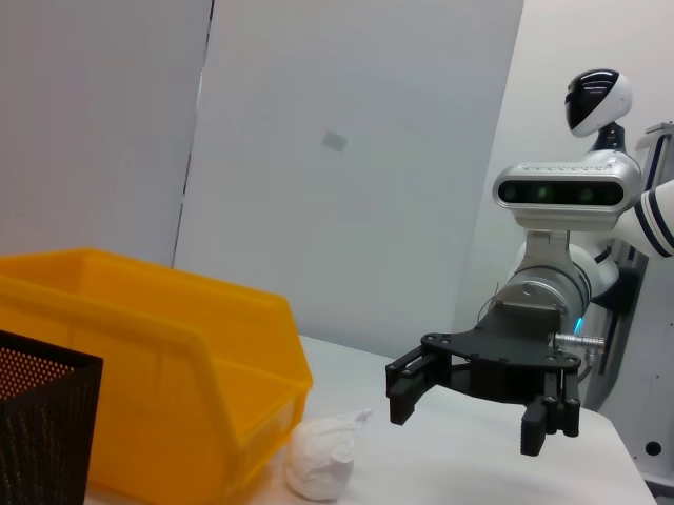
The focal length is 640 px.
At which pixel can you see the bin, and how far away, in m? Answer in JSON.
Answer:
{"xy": [159, 359], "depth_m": 0.372}

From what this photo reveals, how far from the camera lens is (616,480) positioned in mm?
578

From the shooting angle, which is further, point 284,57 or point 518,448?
point 284,57

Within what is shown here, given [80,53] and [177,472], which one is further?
[80,53]

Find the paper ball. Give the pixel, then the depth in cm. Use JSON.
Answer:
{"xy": [321, 458], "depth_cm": 42.2}

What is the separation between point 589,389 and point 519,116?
0.979 m

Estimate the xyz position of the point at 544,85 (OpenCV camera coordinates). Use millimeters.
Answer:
(759, -602, 2291)

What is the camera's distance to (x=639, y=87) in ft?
7.342

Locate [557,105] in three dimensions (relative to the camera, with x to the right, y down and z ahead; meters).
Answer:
(0.804, -0.531, 2.291)

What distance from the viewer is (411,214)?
84.9 centimetres

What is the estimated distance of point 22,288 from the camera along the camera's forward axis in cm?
39.0

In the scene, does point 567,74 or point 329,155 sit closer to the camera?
point 329,155

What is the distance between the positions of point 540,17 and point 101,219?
2.007 m

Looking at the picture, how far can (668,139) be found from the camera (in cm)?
211.1

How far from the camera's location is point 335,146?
2.803 feet

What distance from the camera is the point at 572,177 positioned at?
1.450 feet

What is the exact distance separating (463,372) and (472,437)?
0.815ft

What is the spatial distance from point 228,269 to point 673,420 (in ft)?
5.349

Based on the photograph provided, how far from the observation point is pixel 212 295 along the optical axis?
502 millimetres
